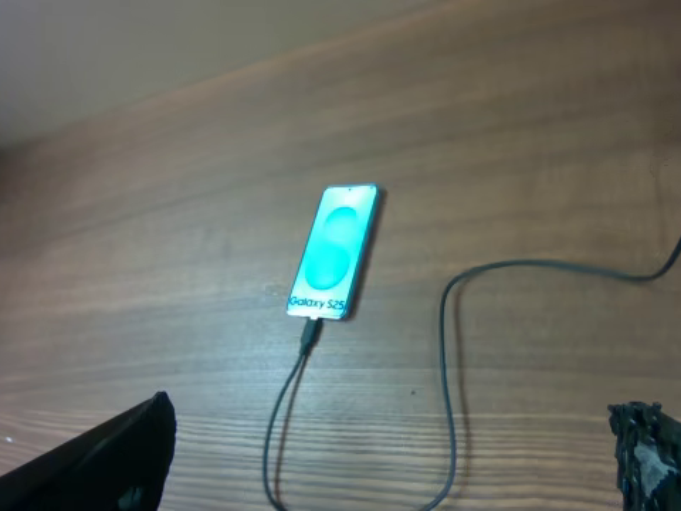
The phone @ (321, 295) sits 0.358 m from the gripper's fingertips.
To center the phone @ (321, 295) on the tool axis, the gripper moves 0.075 m to the left and 0.150 m down.
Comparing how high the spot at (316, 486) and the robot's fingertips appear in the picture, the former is lower.
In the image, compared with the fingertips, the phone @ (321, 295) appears higher.
